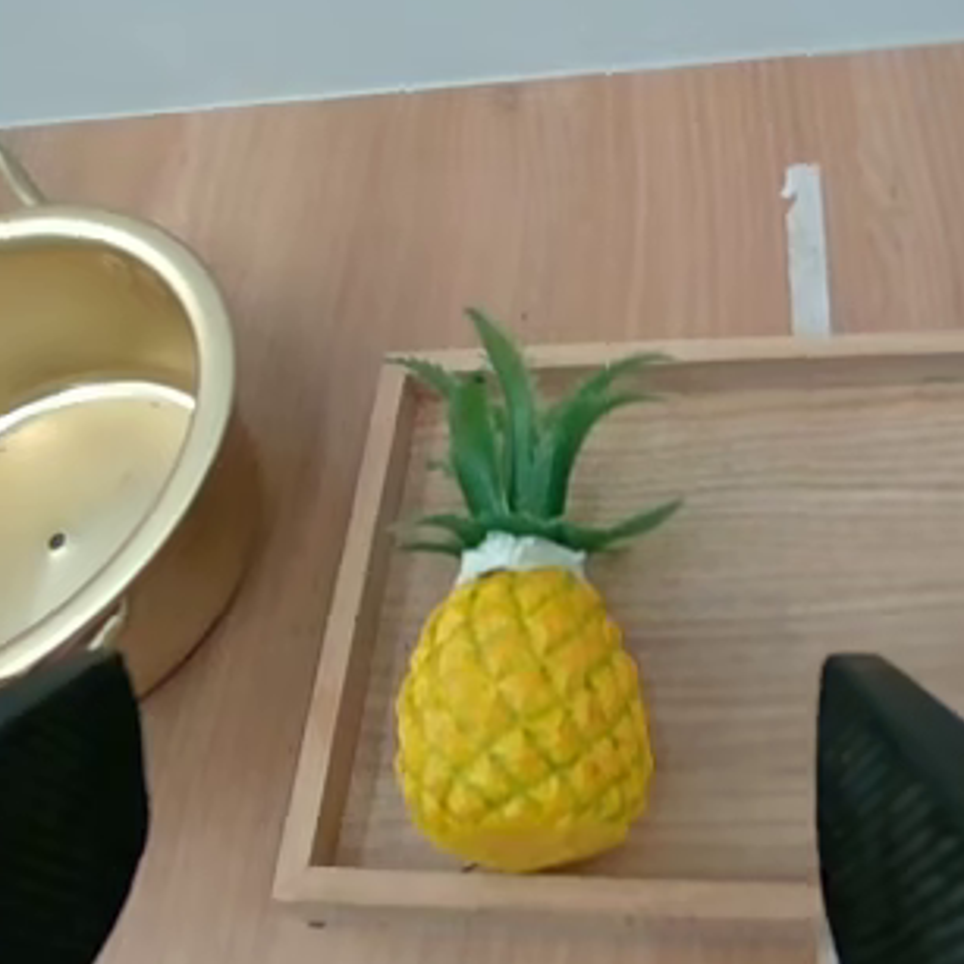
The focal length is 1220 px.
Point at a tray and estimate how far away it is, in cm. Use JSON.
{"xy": [896, 497], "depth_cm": 33.5}
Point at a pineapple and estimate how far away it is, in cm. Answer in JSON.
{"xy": [525, 764], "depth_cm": 25.2}
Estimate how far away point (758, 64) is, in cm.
45.7
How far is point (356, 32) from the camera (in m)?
0.460
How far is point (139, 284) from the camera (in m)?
0.366
